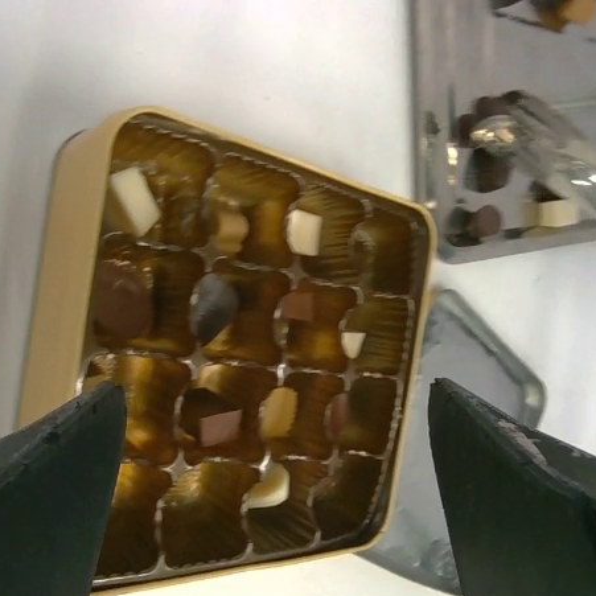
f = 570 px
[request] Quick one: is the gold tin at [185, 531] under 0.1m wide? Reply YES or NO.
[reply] NO.
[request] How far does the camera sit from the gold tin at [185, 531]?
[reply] 245mm.
